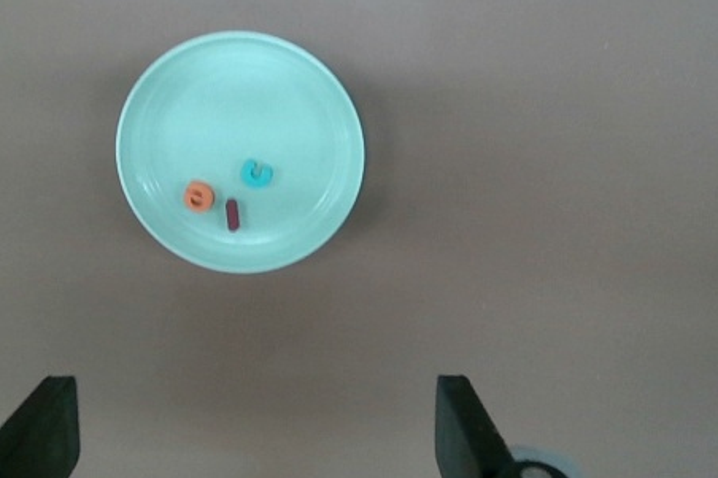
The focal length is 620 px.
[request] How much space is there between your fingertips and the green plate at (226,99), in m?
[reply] 0.353 m
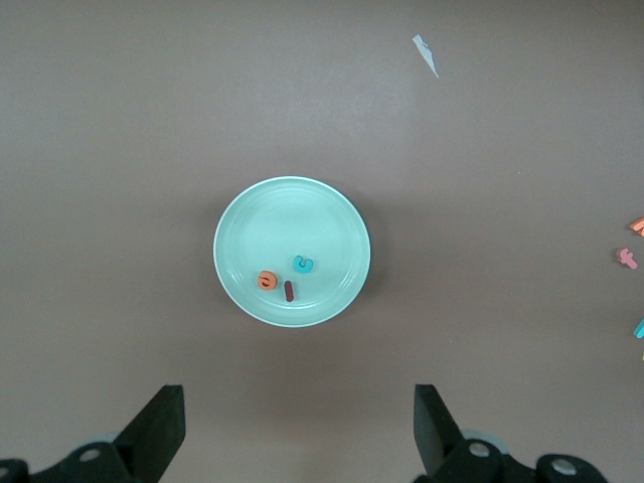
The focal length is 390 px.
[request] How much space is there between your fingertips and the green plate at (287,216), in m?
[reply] 0.351 m
